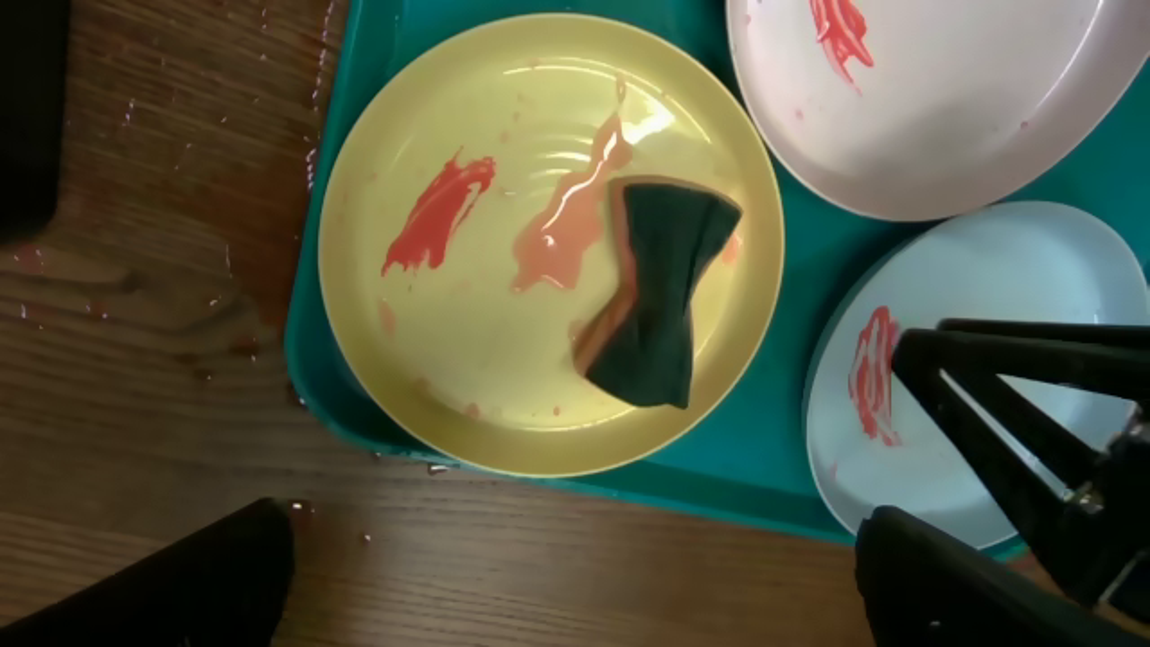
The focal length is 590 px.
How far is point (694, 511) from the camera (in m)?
0.290
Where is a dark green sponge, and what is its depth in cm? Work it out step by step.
Position in the image: (656, 297)
Endpoints: (620, 400), (681, 183)
Apparent size = √((681 − 620)² + (400 − 183)²) = 225 px
Actual size ≈ 9.0 cm
Distance from the camera = focal length × actual size / apparent size = 590 × 9.0 / 225 = 23.6 cm
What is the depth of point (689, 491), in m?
0.291
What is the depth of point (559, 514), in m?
0.293
